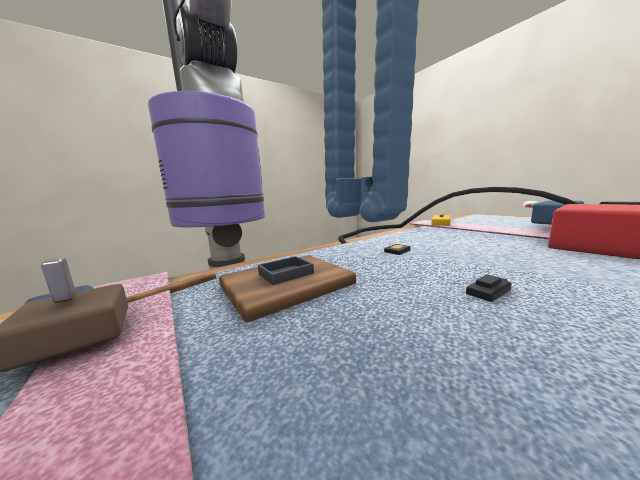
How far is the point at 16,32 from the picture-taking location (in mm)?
1208

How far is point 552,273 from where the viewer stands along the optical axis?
34.6cm

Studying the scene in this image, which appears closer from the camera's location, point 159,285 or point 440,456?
point 440,456

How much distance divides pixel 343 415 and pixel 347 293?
0.174 meters

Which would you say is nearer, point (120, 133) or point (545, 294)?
point (545, 294)

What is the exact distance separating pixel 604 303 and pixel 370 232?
2.458 meters

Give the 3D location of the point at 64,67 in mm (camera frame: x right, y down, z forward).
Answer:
(-1473, -995, 1319)

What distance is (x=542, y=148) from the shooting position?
1.404 metres

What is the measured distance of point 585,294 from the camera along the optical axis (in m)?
0.280

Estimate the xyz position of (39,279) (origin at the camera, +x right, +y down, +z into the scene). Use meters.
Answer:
(-1.703, 0.240, 1.388)

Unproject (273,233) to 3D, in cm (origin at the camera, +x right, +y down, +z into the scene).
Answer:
(-45.0, -6.3, 221.6)

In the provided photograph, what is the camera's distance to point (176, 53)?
0.785 metres

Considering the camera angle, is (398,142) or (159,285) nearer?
(398,142)

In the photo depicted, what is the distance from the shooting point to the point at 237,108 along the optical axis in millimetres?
628

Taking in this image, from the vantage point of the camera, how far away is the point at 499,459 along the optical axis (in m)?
0.118

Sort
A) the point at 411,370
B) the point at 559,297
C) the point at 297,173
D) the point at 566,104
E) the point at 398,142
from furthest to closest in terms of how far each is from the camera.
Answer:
the point at 297,173, the point at 566,104, the point at 559,297, the point at 398,142, the point at 411,370

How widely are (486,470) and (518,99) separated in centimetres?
205.4

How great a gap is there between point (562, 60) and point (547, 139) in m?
0.412

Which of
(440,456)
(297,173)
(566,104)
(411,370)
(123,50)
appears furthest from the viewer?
(297,173)

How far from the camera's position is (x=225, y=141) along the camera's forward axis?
614 millimetres

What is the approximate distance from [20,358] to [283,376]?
210mm

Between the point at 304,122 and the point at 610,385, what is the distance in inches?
95.98

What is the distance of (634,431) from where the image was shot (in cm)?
12.8
